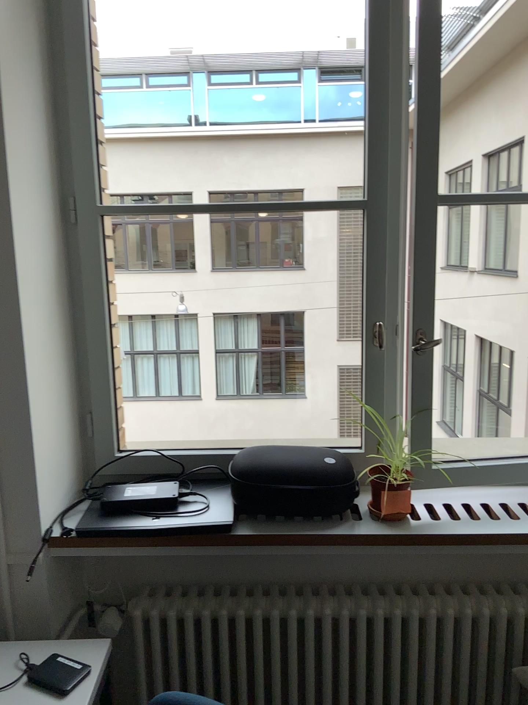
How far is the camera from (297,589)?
1680 millimetres

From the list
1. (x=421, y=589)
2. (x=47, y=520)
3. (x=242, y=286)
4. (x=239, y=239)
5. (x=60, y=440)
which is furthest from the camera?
(x=239, y=239)

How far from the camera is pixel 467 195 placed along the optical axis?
8.83 ft

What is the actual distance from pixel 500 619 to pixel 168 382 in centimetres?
291

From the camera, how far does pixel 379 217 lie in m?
1.58

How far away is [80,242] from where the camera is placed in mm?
1609

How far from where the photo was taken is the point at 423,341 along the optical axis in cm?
151

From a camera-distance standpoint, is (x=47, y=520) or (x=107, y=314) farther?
(x=107, y=314)

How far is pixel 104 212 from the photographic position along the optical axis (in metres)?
1.63

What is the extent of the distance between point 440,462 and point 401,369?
311 millimetres

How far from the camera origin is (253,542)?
1.47 m

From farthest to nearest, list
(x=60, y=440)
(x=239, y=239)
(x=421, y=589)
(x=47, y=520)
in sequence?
1. (x=239, y=239)
2. (x=421, y=589)
3. (x=60, y=440)
4. (x=47, y=520)

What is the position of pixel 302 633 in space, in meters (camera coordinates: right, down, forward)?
(0.11, 0.82, 1.67)

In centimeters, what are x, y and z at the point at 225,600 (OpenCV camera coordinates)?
(-10, 70, 160)

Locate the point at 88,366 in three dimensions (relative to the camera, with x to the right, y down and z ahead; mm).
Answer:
(-496, 61, 1661)

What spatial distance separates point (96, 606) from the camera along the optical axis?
1.65m

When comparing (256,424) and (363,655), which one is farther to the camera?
(256,424)

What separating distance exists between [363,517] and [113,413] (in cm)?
77

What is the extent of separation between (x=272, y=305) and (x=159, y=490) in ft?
6.79

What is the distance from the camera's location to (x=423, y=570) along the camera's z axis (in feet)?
5.43

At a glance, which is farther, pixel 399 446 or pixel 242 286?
pixel 242 286

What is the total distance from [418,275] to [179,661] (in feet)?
4.12

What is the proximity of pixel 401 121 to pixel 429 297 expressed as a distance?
49cm
